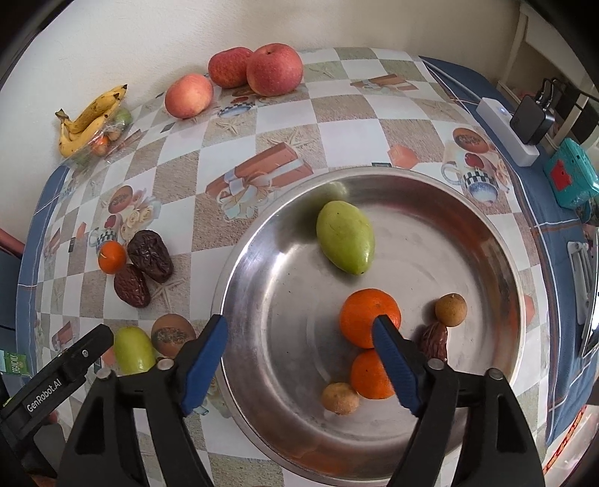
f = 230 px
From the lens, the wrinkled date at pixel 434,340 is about 12.7 cm away.
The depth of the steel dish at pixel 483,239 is 14.0 cm.
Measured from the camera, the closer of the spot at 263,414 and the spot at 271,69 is the spot at 263,414.
